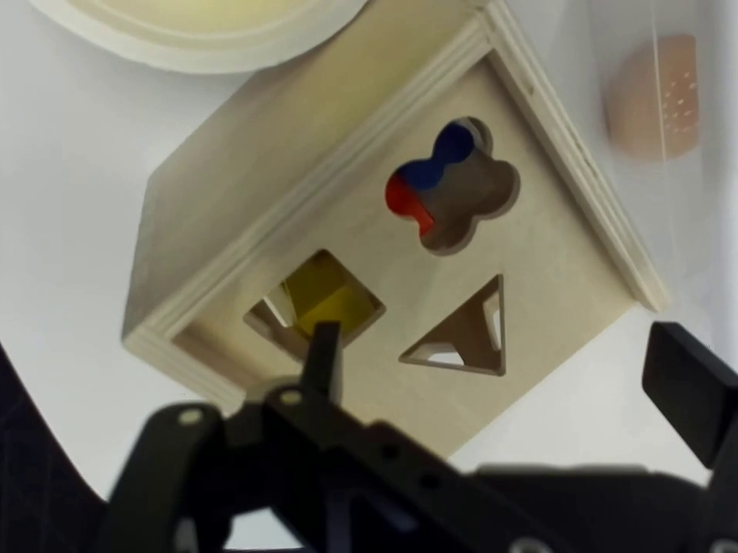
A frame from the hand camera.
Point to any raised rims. 567,153
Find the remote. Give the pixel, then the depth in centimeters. Can't see any remote.
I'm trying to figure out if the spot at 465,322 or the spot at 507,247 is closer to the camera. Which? The spot at 507,247.
